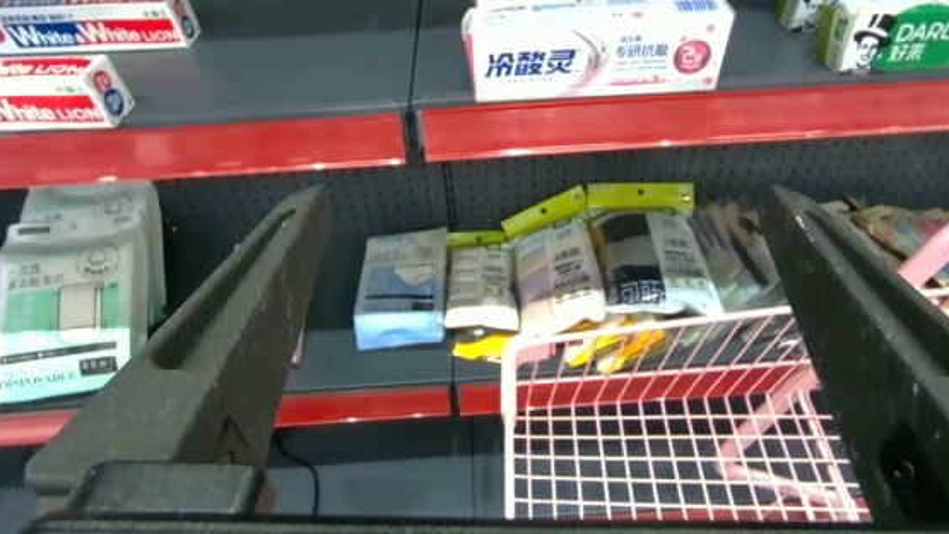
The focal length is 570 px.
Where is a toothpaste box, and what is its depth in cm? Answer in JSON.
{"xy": [16, 91], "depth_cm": 40.1}
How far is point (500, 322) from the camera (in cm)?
76.1
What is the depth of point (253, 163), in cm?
43.4
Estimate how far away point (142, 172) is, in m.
0.436
